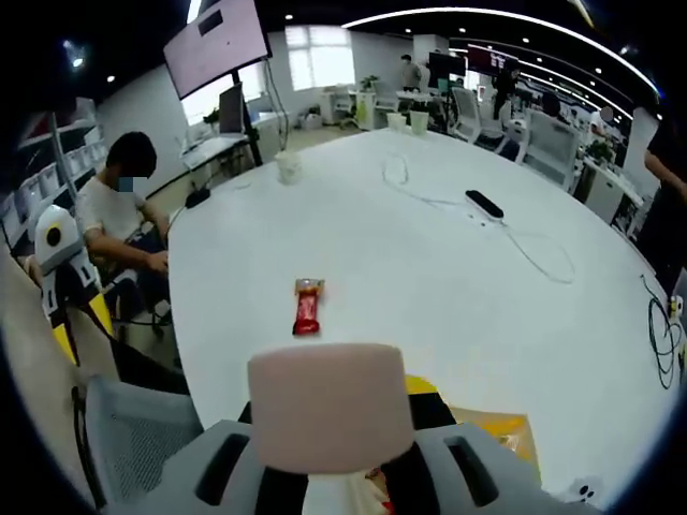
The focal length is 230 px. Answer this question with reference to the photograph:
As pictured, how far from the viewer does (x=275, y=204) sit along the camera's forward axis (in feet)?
1.725

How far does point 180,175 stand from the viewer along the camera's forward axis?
3245 mm

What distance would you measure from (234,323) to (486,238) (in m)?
0.473

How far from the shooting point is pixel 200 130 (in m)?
1.796

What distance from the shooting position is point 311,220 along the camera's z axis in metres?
0.461

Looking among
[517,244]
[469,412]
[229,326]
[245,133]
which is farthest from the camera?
[245,133]

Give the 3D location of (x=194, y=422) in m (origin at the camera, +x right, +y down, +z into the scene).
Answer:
(-0.209, 0.214, 0.200)

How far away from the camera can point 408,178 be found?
563 millimetres

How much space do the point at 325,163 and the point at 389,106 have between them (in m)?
3.211

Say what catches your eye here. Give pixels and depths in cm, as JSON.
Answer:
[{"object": "tabletop", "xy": [451, 291], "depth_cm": 31.4}]

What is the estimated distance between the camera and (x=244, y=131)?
0.719 m

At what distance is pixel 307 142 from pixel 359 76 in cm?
260.6

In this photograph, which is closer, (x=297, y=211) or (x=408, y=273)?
(x=408, y=273)

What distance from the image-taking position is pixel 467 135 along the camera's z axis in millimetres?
1667

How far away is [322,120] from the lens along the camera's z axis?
158.26 inches

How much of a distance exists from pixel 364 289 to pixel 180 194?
3651 mm

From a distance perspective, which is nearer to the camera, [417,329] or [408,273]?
[417,329]

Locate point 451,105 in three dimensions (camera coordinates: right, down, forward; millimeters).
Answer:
(1743, -2702, 2828)
